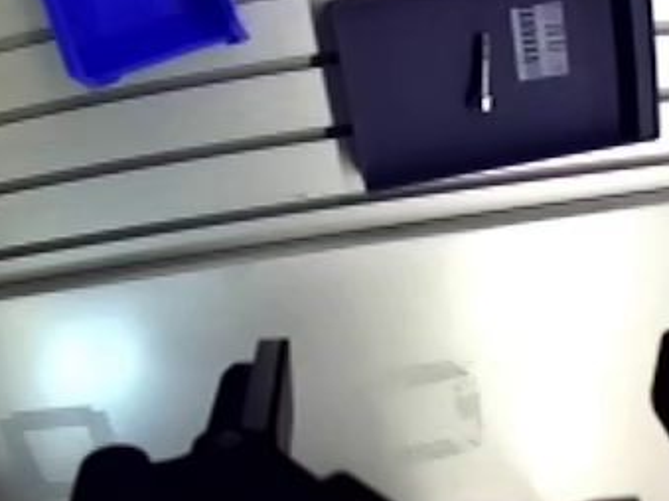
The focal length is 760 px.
Check if the white label seen at [551, 34] is closer to camera than pixel [123, 430]. (Y/N)
Answer: Y
How far into the scene is pixel [525, 492], counting from the camera? Tell me briefly.
Answer: Judging by eye, pixel [525, 492] is 64.3 centimeters from the camera.
i need the depth for the table seen at [298, 312]
Use a full sentence.
Answer: Judging by eye, the table seen at [298, 312] is 55.0 centimeters from the camera.
